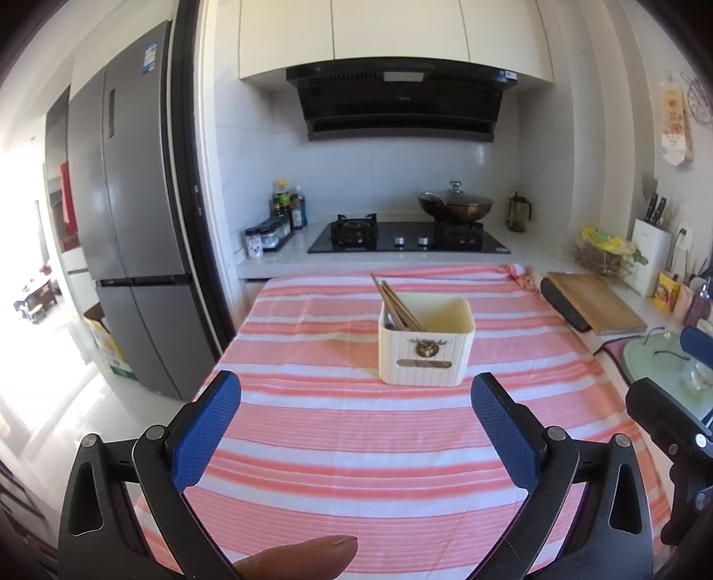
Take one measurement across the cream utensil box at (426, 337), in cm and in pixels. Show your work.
Physical span ~ 17.7 cm
Edges: (425, 386), (428, 293)
Apparent span = sqrt((428 - 425)**2 + (386 - 293)**2) = 93 px
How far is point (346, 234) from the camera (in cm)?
107.3
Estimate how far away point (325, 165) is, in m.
1.271
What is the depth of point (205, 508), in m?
0.258
